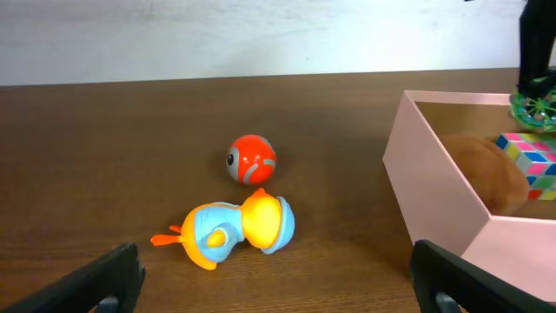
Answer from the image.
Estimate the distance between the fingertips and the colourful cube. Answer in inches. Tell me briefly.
Around 14.0 inches, I'd say.
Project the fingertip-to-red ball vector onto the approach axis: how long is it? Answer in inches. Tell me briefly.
8.2 inches forward.
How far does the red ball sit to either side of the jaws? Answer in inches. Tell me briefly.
Should be 1.1 inches left.
